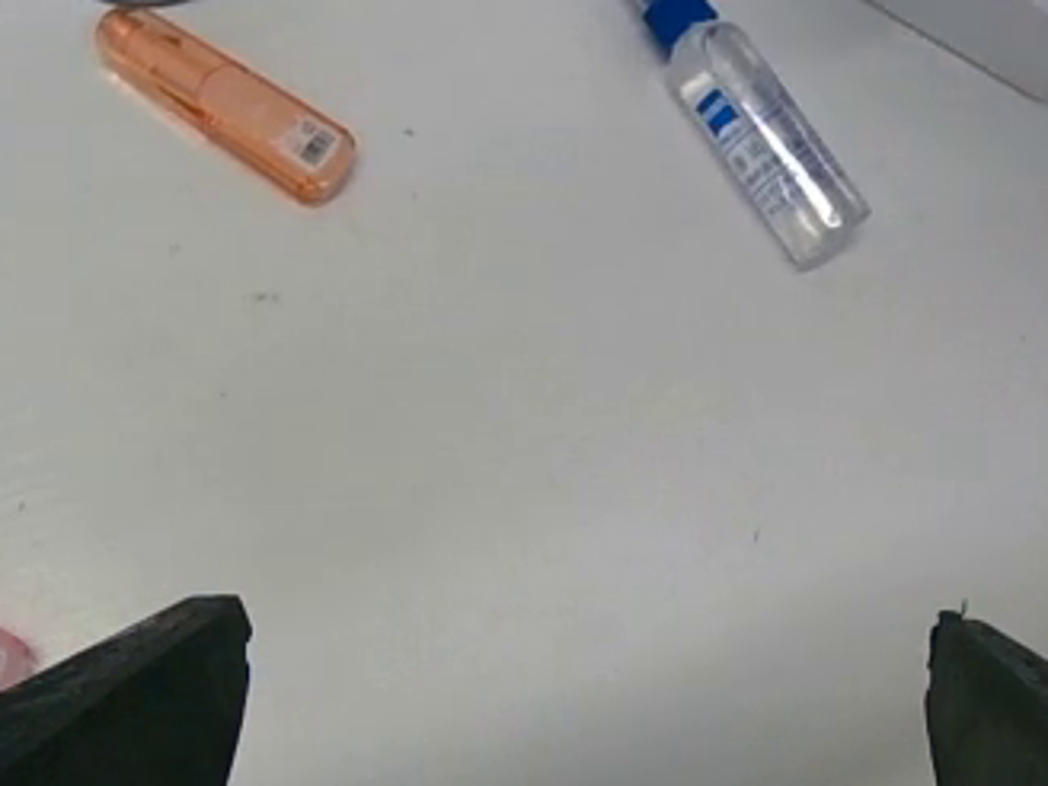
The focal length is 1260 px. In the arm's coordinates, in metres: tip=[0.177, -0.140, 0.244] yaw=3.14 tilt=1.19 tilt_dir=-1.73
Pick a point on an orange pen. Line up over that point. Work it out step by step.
Orange pen: at (285, 138)
Going straight down, the gripper lands at: (319, 762)
Error right in the picture ≈ -0.026 m
Error up in the picture ≈ 0.188 m
Picture right, in the arm's axes = (cos(yaw), sin(yaw)) = (cos(3.14), sin(3.14)) = (-1.000, 0.002)
Picture up, in the arm's axes = (-sin(yaw), cos(yaw)) = (-0.002, -1.000)
Move = error right · picture right + error up · picture up = -0.026 · (-1.000, 0.002) + 0.188 · (-0.002, -1.000) = (0.026, -0.188) m
New position = tip + move = (0.177, -0.140) + (0.026, -0.188) = (0.203, -0.328) m
Length of the move = √(0.026² + (-0.188)²) = 0.190 m
Lined up already (within 0.02 m)? 0.190 ≥ 0.02, so no
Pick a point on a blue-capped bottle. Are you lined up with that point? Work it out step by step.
Blue-capped bottle: at (797, 186)
Going straight down, the gripper lands at: (319, 762)
Error right in the picture ≈ 0.146 m
Error up in the picture ≈ 0.200 m
Picture right, in the arm's axes = (cos(yaw), sin(yaw)) = (cos(3.14), sin(3.14)) = (-1.000, 0.002)
Picture up, in the arm's axes = (-sin(yaw), cos(yaw)) = (-0.002, -1.000)
Move = error right · picture right + error up · picture up = 0.146 · (-1.000, 0.002) + 0.200 · (-0.002, -1.000) = (-0.146, -0.200) m
New position = tip + move = (0.177, -0.140) + (-0.146, -0.200) = (0.031, -0.340) m
Length of the move = √((-0.146)² + (-0.200)²) = 0.248 m
Lined up (within 0.02 m)? 0.248 ≥ 0.02, so no
